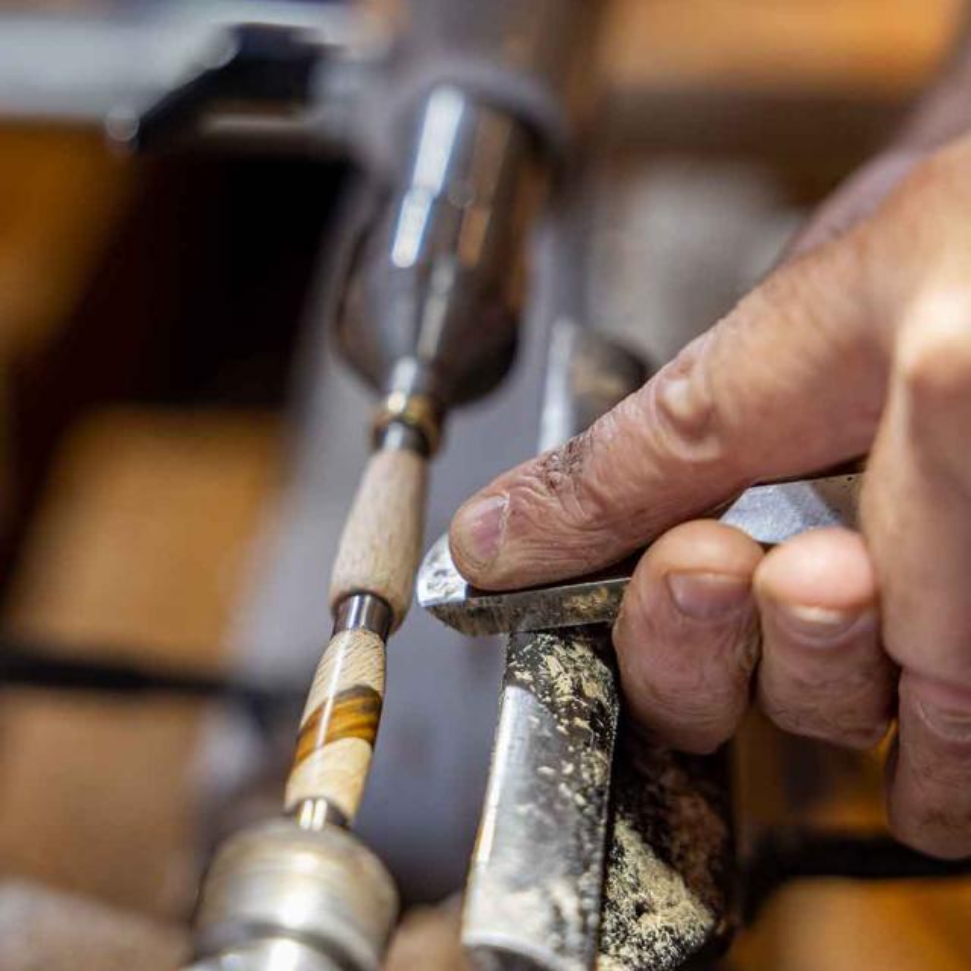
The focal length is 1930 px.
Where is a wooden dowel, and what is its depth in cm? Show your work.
Position in the image: (361, 637)
Edge pixels: (316, 823), (404, 449)
Size in the image = √((404 − 316)² + (823 − 449)²) = 384 px
Physical size ≈ 6.9 cm
Distance = focal length × physical size ÷ size in the image = 1930 × 6.9 ÷ 384 = 34.7 cm
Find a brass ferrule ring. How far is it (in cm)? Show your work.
Position in the image: (411, 416)
Edge pixels: (380, 405), (440, 428)
Size in the image = √((440 − 380)² + (428 − 405)²) = 64 px
Physical size ≈ 1.4 cm
Distance = focal length × physical size ÷ size in the image = 1930 × 1.4 ÷ 64 = 42.2 cm
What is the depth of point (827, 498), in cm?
34.8
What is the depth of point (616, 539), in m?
0.351
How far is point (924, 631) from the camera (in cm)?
32.3
